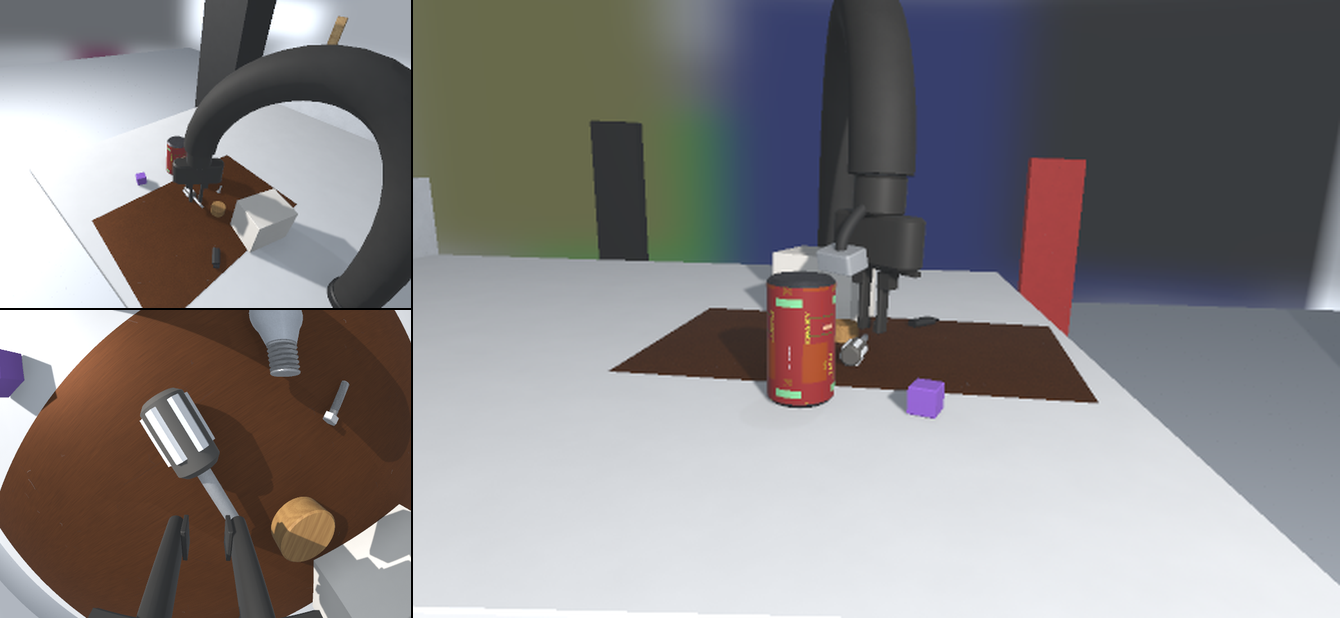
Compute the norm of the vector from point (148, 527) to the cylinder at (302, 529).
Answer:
Around 10.1 cm, point to point.
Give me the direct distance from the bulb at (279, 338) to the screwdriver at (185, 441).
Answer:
About 6.9 cm, straight-line.
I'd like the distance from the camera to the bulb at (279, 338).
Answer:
Looks like 7.3 cm.
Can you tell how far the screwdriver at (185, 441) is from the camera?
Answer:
8.2 cm from the camera.
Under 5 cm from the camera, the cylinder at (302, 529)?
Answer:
nope
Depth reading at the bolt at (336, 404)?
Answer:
Depth: 9.6 cm.
